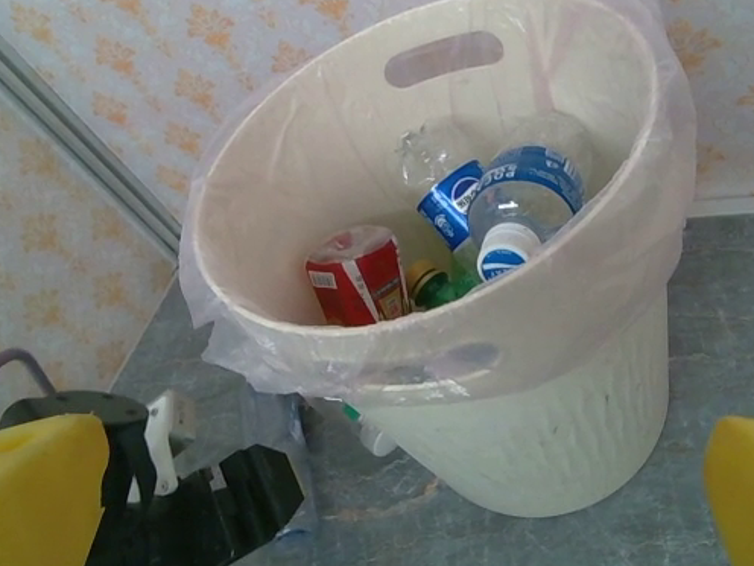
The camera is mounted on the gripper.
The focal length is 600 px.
(1) If the gripper needs to retreat from the blue-label bottle near <525, 186>, does it go right or left from the camera's viewpoint?
Solution: left
(2) From the camera, which is not to the left of the other, the red-label bottle near <354, 277> or the blue-label bottle near <525, 186>?
Solution: the blue-label bottle
